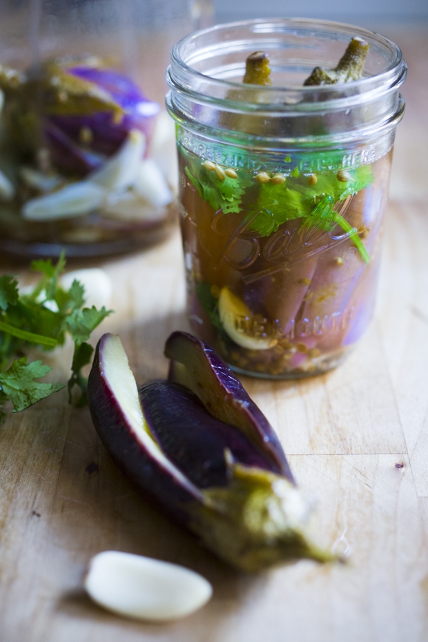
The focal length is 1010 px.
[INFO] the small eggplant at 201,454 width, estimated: 4 centimetres.
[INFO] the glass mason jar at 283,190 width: 7 centimetres.
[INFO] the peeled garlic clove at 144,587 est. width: 2 centimetres.
